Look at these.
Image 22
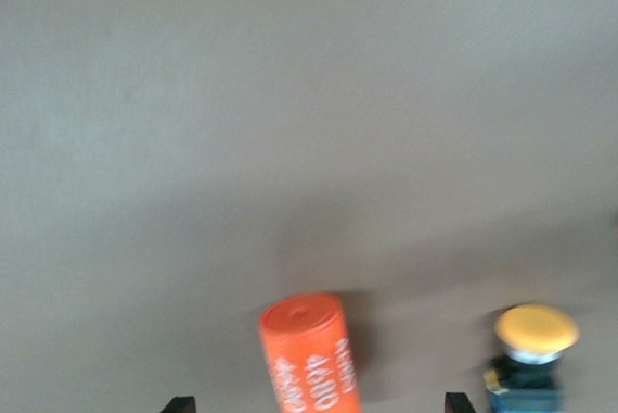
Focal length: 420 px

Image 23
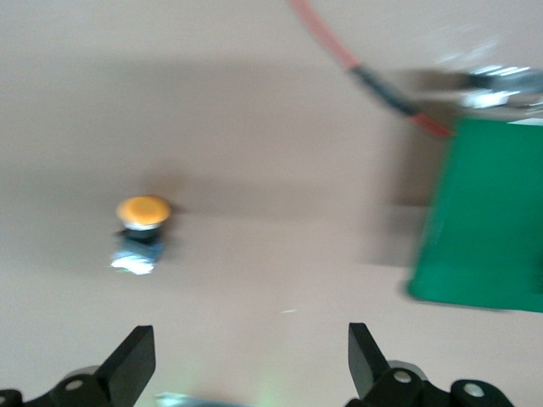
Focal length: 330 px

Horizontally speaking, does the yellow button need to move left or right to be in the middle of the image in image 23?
right
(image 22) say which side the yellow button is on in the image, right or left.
right
